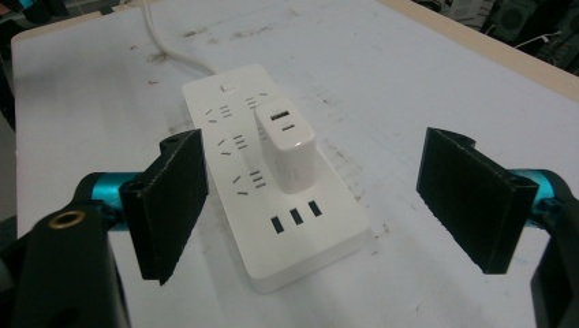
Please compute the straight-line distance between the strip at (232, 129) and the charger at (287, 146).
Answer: Somewhere around 9.2 cm.
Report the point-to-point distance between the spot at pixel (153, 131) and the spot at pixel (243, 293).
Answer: approx 18.9 cm
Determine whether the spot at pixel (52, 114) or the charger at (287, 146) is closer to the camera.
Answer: The charger at (287, 146) sits closer.
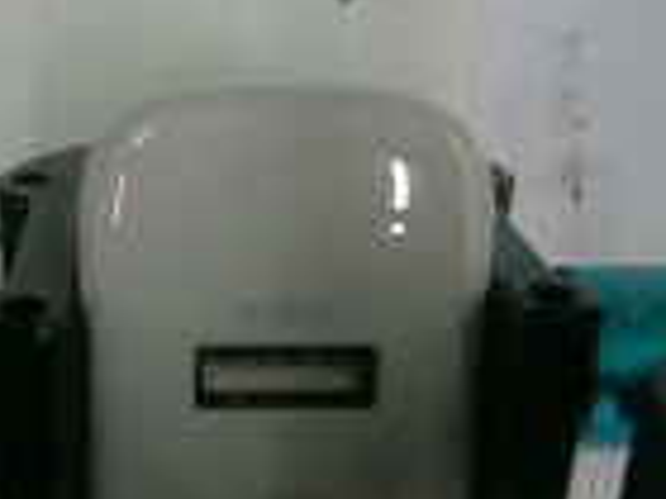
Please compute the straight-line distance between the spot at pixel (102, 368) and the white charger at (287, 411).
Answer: Somewhere around 1.7 cm.
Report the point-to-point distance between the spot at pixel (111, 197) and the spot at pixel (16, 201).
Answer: approx 2.0 cm
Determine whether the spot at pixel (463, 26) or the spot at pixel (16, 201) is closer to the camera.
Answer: The spot at pixel (16, 201) sits closer.
